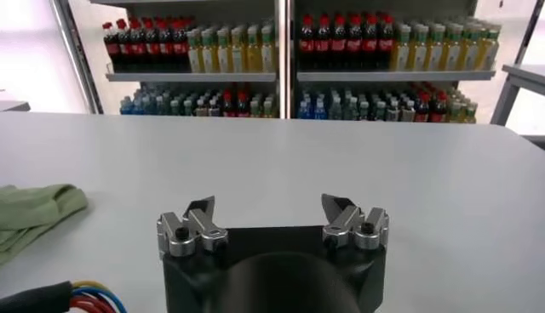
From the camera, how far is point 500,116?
1150mm

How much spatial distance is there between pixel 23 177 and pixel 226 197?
33.2 centimetres

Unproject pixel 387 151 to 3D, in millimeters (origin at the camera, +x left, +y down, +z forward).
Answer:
(-192, -14, 482)

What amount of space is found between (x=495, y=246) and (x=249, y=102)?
1.30 metres

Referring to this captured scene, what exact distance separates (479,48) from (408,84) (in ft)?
1.14

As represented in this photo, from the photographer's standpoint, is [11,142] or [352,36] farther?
[352,36]

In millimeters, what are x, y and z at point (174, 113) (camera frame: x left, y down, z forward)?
(547, -250, 1519)

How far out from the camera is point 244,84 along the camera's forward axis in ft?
5.18

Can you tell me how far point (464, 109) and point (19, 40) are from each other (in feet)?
9.73

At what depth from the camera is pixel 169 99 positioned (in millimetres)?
1529

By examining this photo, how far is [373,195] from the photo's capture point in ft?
1.24

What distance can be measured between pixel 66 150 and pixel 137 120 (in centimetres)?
16.1

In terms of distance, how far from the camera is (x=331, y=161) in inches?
18.00

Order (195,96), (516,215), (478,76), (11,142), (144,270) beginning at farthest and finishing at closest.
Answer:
(195,96)
(478,76)
(11,142)
(516,215)
(144,270)

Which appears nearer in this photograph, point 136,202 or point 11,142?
point 136,202

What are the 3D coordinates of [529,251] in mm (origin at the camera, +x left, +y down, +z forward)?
(-260, 94, 288)

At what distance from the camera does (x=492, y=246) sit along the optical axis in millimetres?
294

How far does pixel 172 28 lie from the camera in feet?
4.41

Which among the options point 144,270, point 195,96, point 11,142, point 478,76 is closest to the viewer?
point 144,270

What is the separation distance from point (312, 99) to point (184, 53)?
68.6 centimetres

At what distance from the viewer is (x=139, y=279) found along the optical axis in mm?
268

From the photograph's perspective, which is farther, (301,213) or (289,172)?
(289,172)

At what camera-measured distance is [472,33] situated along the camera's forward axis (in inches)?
47.40
